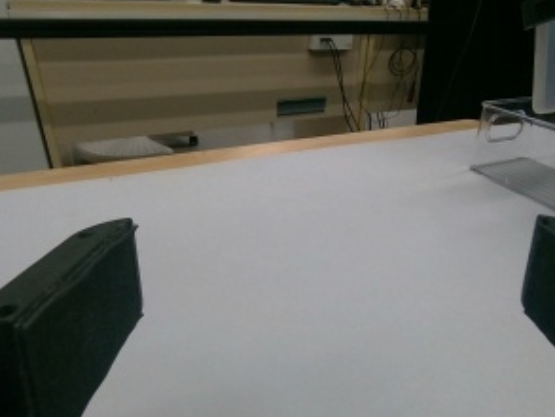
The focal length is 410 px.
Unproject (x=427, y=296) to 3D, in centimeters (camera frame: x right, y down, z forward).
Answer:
(9.4, 5.5, 25.6)

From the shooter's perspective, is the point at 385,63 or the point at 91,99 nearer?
the point at 91,99

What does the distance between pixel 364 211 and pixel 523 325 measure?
15.4 centimetres

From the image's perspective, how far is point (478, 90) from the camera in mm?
1365

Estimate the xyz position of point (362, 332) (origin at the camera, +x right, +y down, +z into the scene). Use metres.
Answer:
(0.048, 0.069, 0.228)

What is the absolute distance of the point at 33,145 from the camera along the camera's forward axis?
1.271 meters

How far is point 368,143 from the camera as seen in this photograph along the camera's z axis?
52.1 centimetres

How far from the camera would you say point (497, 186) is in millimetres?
410

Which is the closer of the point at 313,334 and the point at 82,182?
the point at 313,334

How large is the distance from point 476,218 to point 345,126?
1.419m

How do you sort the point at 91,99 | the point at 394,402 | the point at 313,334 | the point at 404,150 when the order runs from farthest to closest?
the point at 91,99
the point at 404,150
the point at 313,334
the point at 394,402

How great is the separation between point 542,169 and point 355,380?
293 mm

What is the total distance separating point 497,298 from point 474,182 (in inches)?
7.53

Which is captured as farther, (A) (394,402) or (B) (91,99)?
(B) (91,99)

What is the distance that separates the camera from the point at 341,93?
1638 millimetres

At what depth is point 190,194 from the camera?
379mm

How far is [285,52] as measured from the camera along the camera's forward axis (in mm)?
1473

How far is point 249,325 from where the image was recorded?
0.232 m

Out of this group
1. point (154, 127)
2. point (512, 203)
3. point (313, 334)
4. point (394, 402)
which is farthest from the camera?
point (154, 127)

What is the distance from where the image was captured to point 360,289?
262 millimetres

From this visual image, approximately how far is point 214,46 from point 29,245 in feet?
3.976

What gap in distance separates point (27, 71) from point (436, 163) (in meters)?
1.217

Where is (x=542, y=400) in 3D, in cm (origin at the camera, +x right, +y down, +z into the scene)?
(12.5, 9.1, 18.9)
